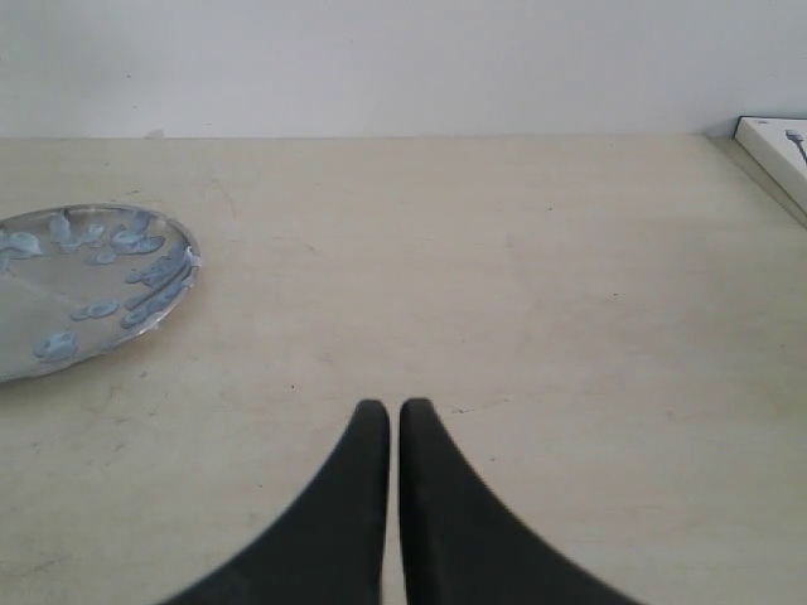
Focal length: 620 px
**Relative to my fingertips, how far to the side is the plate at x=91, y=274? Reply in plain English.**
The left-right offset of the plate with respect to the end effector is 22.1 cm left.

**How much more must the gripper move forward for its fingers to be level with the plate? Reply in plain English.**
Measured along the approach axis, the fingertips are short of the plate by 32.8 cm.

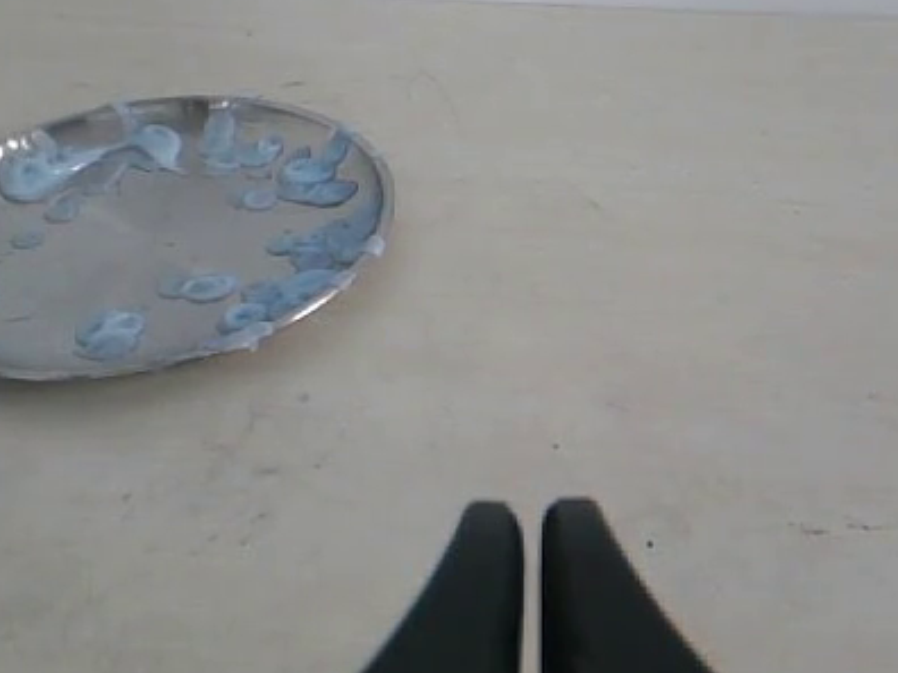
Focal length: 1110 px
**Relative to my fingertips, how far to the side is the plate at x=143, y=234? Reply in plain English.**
The left-right offset of the plate with respect to the end effector is 16.3 cm left.

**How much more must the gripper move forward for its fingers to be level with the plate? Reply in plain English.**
Measured along the approach axis, the fingertips are short of the plate by 34.6 cm.

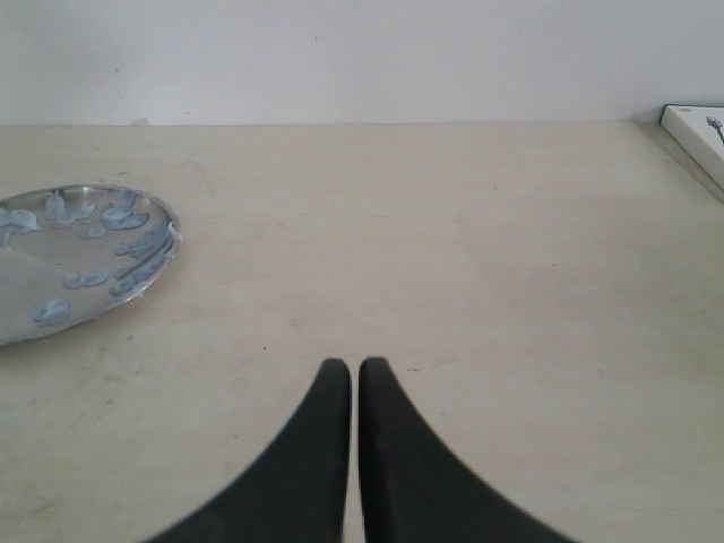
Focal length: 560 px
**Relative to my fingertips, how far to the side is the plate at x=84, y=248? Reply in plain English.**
The left-right offset of the plate with respect to the end effector is 21.8 cm left.

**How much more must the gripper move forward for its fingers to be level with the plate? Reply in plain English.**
Measured along the approach axis, the fingertips are short of the plate by 32.6 cm.

